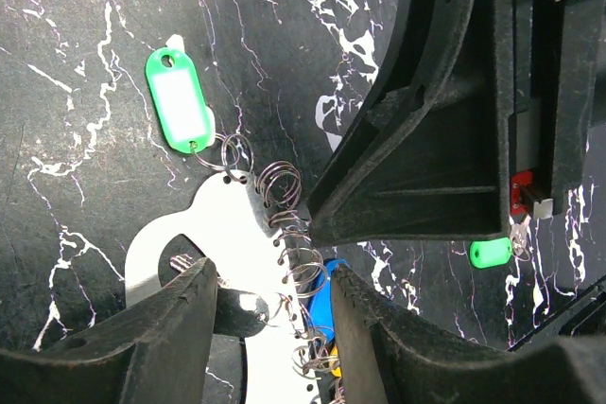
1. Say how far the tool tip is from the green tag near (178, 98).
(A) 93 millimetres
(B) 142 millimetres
A
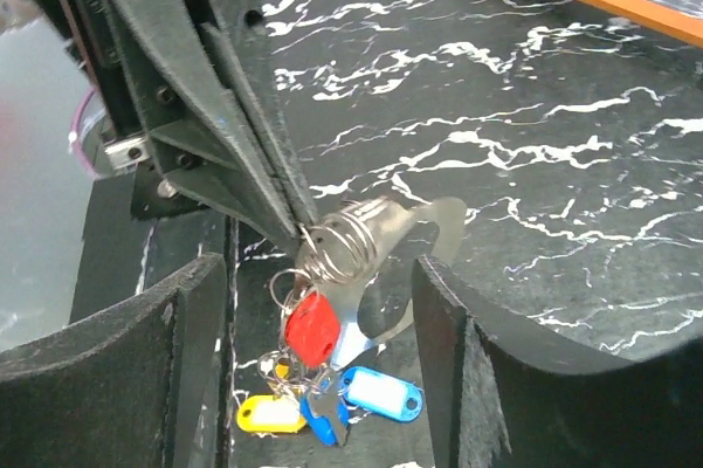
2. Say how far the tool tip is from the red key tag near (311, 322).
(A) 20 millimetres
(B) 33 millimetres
B
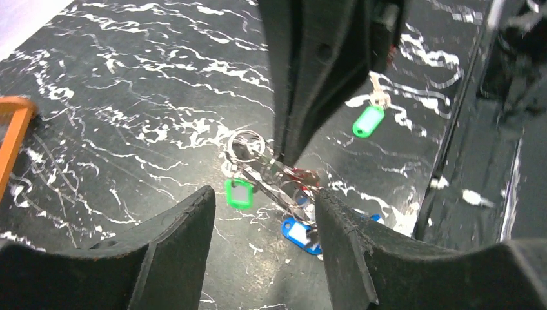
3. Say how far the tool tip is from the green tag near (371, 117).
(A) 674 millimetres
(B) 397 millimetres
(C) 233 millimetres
C
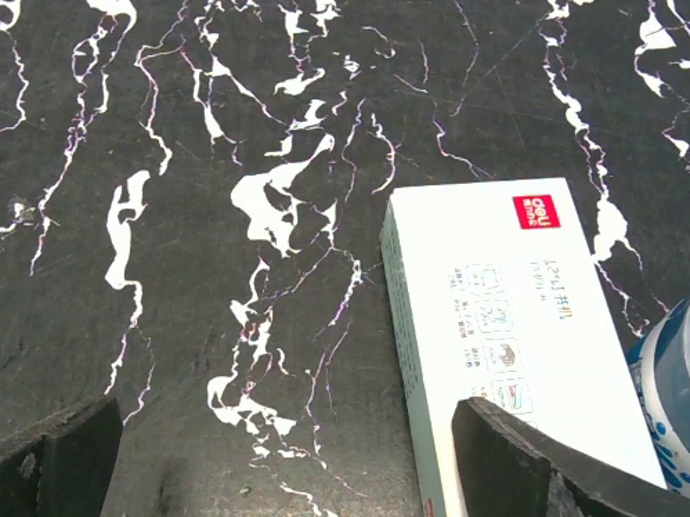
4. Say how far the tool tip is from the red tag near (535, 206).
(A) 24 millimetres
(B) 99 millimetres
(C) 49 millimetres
B
